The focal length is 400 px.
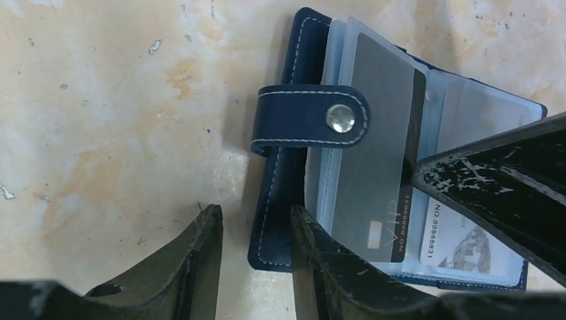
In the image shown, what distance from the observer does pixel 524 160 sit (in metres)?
0.142

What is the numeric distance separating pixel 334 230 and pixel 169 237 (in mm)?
61

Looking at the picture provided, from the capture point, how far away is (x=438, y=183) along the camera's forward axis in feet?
0.542

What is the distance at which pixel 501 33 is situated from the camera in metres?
0.219

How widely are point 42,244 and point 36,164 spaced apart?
0.090 feet

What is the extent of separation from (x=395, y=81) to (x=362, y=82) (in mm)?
21

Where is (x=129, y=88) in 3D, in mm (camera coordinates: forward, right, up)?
(140, -56, 26)

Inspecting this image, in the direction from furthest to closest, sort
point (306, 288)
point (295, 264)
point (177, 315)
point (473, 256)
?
1. point (473, 256)
2. point (295, 264)
3. point (306, 288)
4. point (177, 315)

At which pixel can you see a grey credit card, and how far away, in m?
(376, 156), 0.161 m

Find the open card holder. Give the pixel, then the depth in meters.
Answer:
(293, 118), 0.138 meters

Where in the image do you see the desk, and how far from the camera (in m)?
(44,83), 0.128 m

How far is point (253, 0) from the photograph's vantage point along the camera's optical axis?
160 mm

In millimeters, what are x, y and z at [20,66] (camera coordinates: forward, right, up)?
(125, -88, 32)

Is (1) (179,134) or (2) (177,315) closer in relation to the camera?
(2) (177,315)

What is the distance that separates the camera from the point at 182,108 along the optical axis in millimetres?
148

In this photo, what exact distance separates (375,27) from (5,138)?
0.157 m

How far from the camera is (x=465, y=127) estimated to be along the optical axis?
19.4 cm

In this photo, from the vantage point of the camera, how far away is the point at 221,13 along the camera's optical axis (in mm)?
155

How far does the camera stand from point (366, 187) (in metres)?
0.158

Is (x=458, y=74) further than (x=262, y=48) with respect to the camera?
Yes
